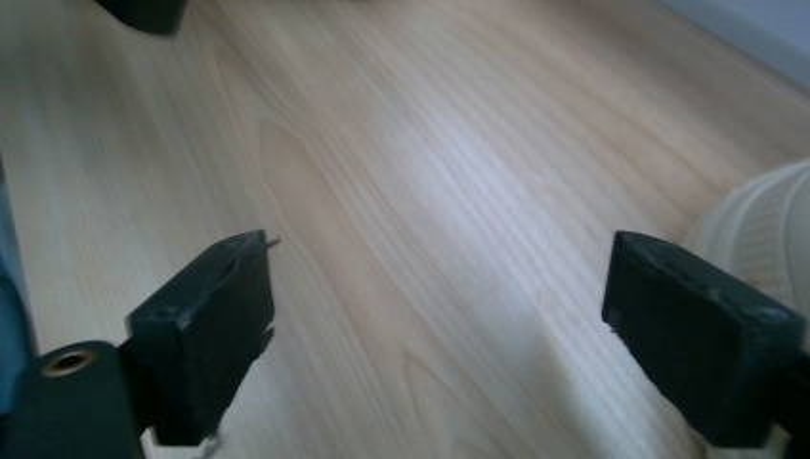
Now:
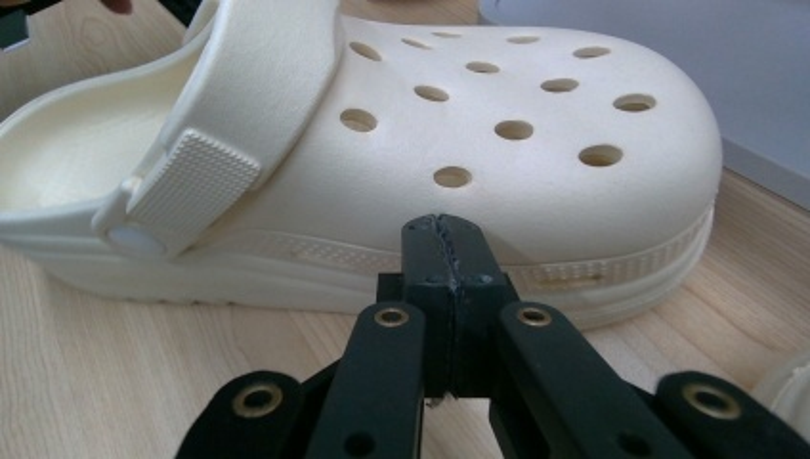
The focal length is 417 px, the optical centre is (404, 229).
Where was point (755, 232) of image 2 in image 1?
[738, 99]
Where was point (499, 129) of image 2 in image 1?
out of view
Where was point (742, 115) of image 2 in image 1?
out of view
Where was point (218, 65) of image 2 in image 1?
out of view
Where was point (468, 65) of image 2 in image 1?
out of view
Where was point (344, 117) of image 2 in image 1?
out of view
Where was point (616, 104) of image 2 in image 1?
out of view
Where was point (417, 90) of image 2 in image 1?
out of view
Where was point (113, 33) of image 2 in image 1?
out of view
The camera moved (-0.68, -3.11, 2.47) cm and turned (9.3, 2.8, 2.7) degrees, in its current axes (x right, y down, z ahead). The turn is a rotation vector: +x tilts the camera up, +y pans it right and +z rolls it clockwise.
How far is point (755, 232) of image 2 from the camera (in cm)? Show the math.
Same point in image 1: (738, 99)
Lens distortion: small
With the camera's turn undone = (738, 99) rotated by (-9.3, -2.8, -2.7) degrees = (690, 160)
Shift in y = 160 − 232 = -72 px
Pixels from centre = 160 − 229 = -69 px
Depth = (focal length × move down − pixels from centre × move ahead) ÷ shift = (417 × (-3.11) − (-69) × 2.47) ÷ (-72) = (-1296.87 − (-170.43)) ÷ (-72) = -1126.44 ÷ (-72) = 15.6 cm
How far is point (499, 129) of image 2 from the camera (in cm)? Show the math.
Same point in image 1: out of view, so can't triangulate
Estimated depth ≈ 11.5 cm
